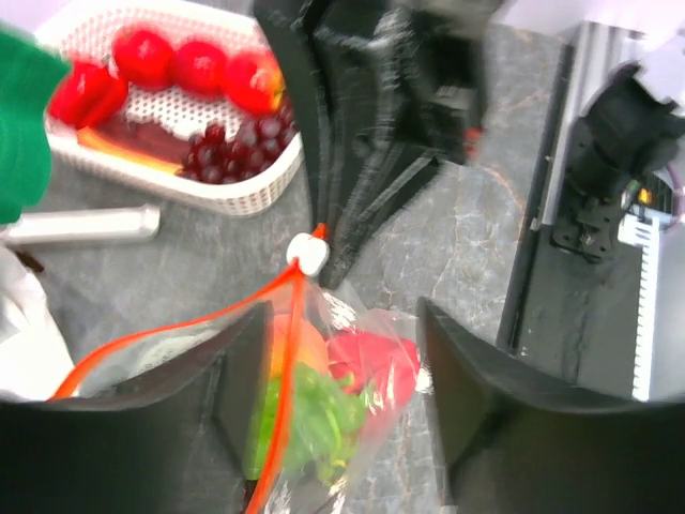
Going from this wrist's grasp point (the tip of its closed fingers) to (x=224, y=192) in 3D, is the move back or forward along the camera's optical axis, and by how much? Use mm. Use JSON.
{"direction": "forward", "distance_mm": 248}

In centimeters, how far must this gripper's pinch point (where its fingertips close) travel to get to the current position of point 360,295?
29.8

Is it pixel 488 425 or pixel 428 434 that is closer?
pixel 488 425

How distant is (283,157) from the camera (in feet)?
1.351

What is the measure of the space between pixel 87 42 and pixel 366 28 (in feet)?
1.919

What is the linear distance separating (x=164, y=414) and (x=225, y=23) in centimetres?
55.2

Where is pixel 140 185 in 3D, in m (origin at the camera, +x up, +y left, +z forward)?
(0.085, 0.243, 0.487)

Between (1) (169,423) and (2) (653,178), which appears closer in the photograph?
(1) (169,423)

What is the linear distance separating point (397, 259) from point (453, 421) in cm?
35.9

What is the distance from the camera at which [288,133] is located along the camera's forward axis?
0.464 meters

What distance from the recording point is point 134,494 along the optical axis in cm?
6.2

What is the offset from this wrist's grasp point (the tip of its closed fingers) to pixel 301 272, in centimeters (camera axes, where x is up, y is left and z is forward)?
(1.3, 1.8, 2.9)

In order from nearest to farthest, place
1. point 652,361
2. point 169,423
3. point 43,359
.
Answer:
1. point 169,423
2. point 43,359
3. point 652,361

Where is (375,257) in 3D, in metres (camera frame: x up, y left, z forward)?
(0.001, -0.029, 0.464)

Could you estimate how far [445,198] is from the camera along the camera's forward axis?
497mm

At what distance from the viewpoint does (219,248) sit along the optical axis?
468mm

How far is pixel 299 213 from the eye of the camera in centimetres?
48.7

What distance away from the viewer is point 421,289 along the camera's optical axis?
0.448 m

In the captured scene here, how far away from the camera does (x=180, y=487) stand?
7.3 cm

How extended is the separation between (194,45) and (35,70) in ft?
1.165

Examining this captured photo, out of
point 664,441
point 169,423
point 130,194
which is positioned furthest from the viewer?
point 130,194

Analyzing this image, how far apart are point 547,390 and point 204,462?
0.068 metres

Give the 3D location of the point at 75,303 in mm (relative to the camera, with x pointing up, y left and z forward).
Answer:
(-47, 289, 440)

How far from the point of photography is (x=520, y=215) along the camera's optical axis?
488 millimetres

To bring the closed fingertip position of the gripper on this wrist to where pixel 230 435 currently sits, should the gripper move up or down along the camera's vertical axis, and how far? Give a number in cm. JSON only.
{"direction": "down", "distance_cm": 2.5}

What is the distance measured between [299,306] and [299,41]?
107mm

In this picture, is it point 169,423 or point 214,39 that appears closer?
point 169,423
